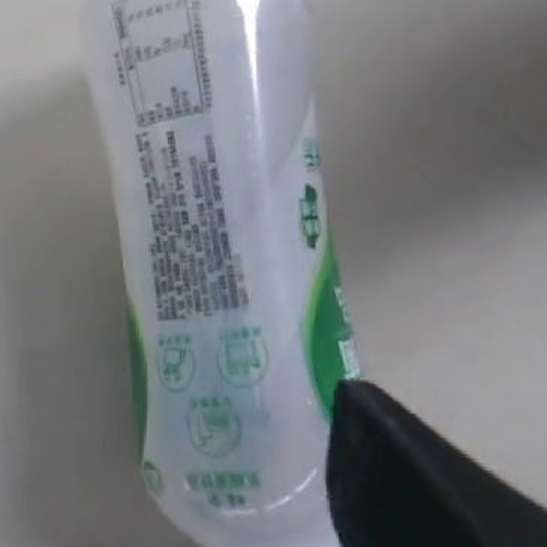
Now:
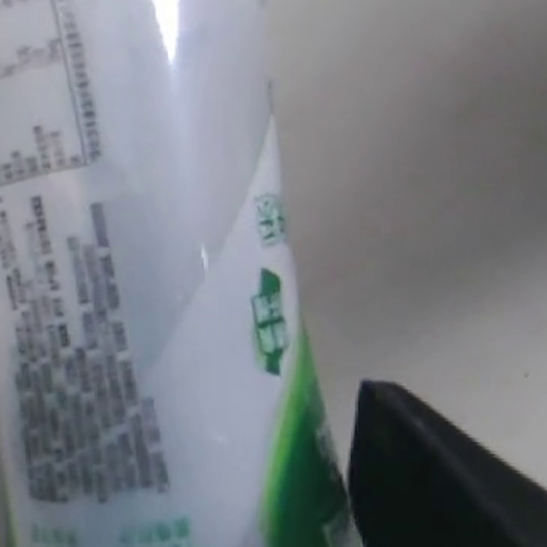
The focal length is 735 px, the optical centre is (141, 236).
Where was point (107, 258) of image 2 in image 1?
[214, 169]
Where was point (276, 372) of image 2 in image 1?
[313, 247]
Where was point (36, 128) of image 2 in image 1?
[173, 88]
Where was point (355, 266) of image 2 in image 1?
[360, 202]
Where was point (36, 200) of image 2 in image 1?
[170, 133]
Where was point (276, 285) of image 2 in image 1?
[314, 196]
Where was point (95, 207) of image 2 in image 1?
[207, 138]
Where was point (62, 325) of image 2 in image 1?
[184, 211]
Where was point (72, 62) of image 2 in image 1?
[197, 48]
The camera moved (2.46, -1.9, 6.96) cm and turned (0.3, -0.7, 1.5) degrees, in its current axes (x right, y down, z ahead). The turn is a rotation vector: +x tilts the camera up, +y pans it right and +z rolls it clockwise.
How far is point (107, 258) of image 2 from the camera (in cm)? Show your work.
Same point in image 1: (214, 169)
Lens distortion: small
With the camera's turn undone = (214, 169) rotated by (-0.3, 0.7, -1.5) degrees = (221, 171)
Disparity in x = 221 - 107 = 114 px
Pixels from centre = 221 - 141 = 80 px
Depth = (focal length × move right - pixels from centre × move ahead) / disparity = (735 × 2.46 - 80 × 6.96) / 114 = (1808.1 - 556.8) / 114 = 1251.3 / 114 = 11.0 cm
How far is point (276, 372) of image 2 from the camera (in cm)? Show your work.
Same point in image 1: (313, 247)
Lens distortion: small
With the camera's turn undone = (313, 247) rotated by (-0.3, 0.7, -1.5) degrees = (323, 246)
Disparity in y = 246 - 372 = -126 px
Pixels from centre = 246 - 236 = 10 px
Depth = (focal length × move down - pixels from centre × move ahead) / disparity = (735 × (-1.9) - 10 × 6.96) / (-126) = (-1396.5 - 69.6) / (-126) = -1466.1 / (-126) = 11.6 cm
